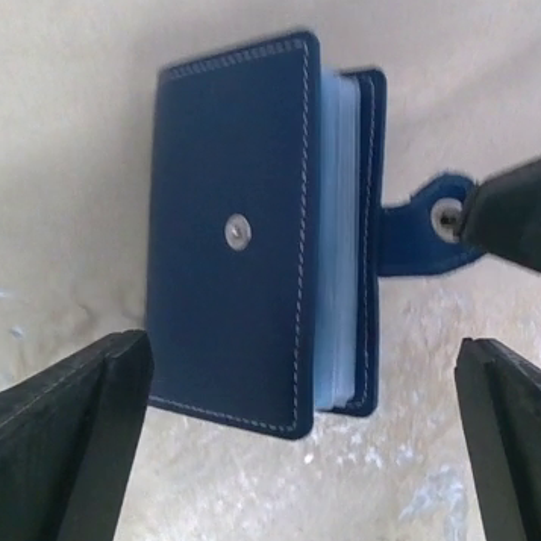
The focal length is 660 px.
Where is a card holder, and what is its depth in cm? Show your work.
Location: (240, 232)
Endpoints: (306, 433), (320, 62)
Size in the image = √((320 − 306)² + (433 − 62)²) = 371 px
Actual size ≈ 9.2 cm
Depth = focal length × actual size ÷ size in the image = 660 × 9.2 ÷ 371 = 16.4 cm
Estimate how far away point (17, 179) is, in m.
0.20
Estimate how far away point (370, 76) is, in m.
0.18
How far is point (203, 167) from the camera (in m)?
0.19
